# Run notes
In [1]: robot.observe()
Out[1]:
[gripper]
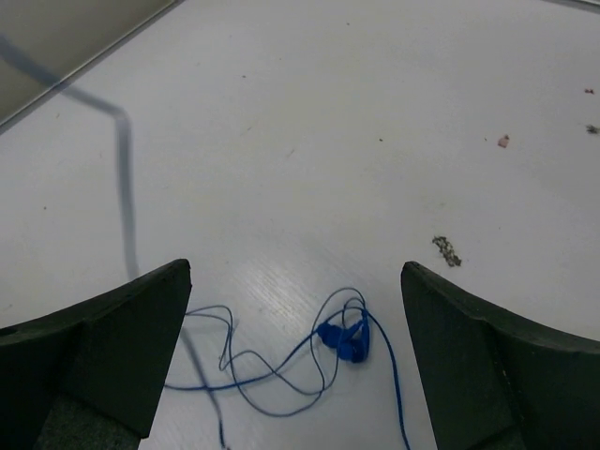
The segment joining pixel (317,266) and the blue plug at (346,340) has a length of 0.065 metres.
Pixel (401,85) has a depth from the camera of 0.379 metres.
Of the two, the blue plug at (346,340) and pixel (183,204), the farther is pixel (183,204).
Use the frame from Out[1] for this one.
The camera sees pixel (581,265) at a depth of 0.255 metres.
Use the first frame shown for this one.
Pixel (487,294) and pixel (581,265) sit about 0.067 metres from each other.
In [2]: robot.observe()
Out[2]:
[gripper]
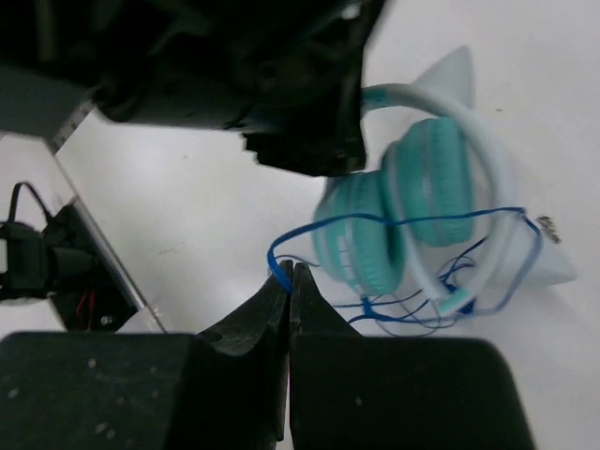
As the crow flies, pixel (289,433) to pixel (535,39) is 0.432 metres.
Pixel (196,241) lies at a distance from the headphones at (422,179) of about 0.318 metres.
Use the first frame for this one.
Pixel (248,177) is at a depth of 0.362 metres.
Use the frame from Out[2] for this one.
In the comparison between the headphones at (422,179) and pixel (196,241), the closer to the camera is the headphones at (422,179).
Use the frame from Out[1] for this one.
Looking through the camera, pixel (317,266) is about 0.298 metres away.
